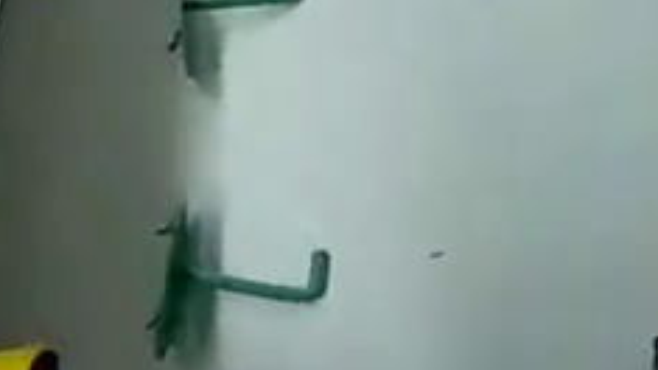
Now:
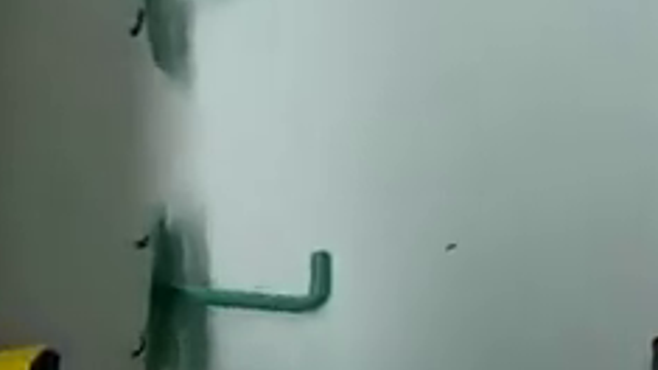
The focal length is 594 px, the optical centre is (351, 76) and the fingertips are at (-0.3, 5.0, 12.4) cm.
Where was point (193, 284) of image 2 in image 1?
[206, 269]
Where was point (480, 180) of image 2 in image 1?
[474, 195]
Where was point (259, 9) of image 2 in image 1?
[285, 34]
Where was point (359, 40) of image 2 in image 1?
[373, 66]
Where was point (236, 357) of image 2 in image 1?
[242, 339]
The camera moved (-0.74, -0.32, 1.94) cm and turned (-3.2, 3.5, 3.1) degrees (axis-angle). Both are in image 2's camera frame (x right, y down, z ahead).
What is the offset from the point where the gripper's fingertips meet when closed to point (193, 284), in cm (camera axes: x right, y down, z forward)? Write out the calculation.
Same point in image 1: (206, 269)
Lens distortion: significant, but it mostly cancels in the depth
Without the rotation = (206, 269) rotated by (3.2, -3.5, -3.1) degrees = (180, 244)
Parallax in y = 244 - 284 = -40 px
Pixels from centre = 244 - 76 = 168 px
Depth = (focal length * move down - pixels from centre * move ahead) / parallax = (594 * (-0.32) - 168 * 1.94) / (-40) = (-190.08 - 325.92) / (-40) = -516 / (-40) = 12.9 cm
Right of the camera ≈ -3.7 cm
Down from the camera ≈ 4.8 cm
Offset = (right, down, depth) - fingertips = (-3.7, 4.8, 12.9) - (-0.3, 5.0, 12.4) = (-3.4, -0.2, 0.5) cm
Would closing now pinch that exact spot? maybe
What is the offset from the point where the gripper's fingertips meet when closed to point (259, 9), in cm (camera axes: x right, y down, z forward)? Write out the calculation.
Same point in image 1: (285, 34)
Lens distortion: too large to triangulate
Depth by eye ≈ 16.5 cm
Right of the camera = (x - centre x) * depth / focal length = (259 - 351) * 16.5 / 594 = -2.6 cm
Down from the camera = (y - centre y) * depth / focal length = (9 - 76) * 16.5 / 594 = -1.9 cm
Offset = (right, down, depth) - fingertips = (-2.6, -1.9, 16.5) - (-0.3, 5.0, 12.4) = (-2.3, -6.9, 4.1) cm
Would closing now pinch that exact spot? no
